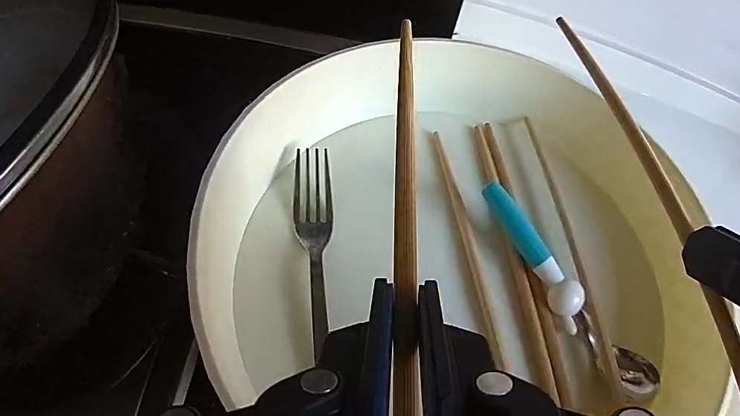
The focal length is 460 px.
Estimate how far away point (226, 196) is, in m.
0.208
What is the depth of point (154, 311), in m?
0.178
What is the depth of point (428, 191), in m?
0.280
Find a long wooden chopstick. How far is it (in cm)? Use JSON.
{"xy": [406, 382], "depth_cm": 10.4}
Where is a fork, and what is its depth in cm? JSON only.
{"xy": [311, 213], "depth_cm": 25.1}
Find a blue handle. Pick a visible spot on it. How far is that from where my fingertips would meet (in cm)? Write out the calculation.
Where the fingertips would meet: at (405, 297), depth ≈ 13.1 cm
Blue handle: at (526, 240), depth ≈ 24.6 cm
Ahead = object depth - fingertip depth = 24.6 - 13.1 = 11.5 cm
Right of the fingertips ≈ 6.7 cm
Down from the fingertips ≈ 0.0 cm
Distance = sqrt(ahead^2 + right^2 + down^2) = sqrt(11.5^2 + 6.7^2 + 0.0^2) = 13.3 cm
